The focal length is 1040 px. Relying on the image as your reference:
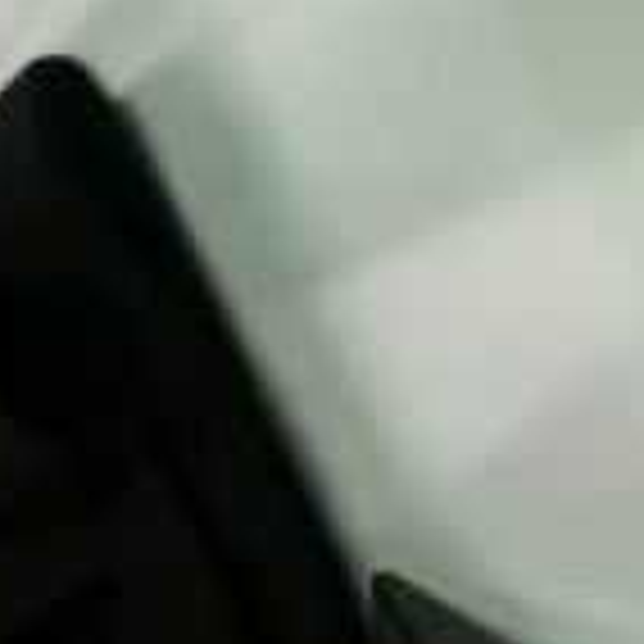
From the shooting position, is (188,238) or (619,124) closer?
(619,124)

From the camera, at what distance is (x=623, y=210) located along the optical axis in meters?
0.14

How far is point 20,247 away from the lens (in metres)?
0.18

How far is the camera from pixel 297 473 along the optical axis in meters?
0.19

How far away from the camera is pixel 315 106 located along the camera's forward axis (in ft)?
0.52

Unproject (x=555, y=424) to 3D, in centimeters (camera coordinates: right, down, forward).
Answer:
(3.4, 1.5, 15.3)

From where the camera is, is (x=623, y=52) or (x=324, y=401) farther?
(x=324, y=401)

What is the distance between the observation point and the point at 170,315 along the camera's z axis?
0.586 feet

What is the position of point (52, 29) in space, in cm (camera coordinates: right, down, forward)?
(-4.8, -5.2, 18.6)

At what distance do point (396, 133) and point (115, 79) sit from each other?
0.188ft

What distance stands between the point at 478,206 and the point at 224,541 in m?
0.08

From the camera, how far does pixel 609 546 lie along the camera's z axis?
15.5cm

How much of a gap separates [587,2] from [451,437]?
0.07 metres

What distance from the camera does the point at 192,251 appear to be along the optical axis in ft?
0.61

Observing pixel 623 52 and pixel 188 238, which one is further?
pixel 188 238

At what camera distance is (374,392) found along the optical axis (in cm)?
17.1

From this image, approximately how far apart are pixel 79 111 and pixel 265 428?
0.06 m

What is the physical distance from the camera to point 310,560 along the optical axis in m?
0.18

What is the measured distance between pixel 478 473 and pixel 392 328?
0.03 meters

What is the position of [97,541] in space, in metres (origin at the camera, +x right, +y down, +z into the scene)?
(-0.042, 0.041, 0.190)

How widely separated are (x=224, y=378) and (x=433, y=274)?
0.04 metres
